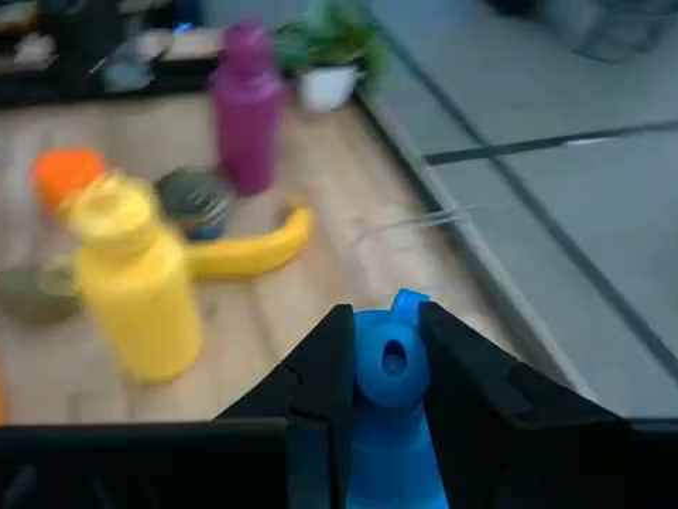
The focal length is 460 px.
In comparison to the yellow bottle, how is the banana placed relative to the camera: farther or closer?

Farther

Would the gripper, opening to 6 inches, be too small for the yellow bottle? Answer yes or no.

No

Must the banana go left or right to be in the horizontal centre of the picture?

Right

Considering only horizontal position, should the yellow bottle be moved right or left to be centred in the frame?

Right

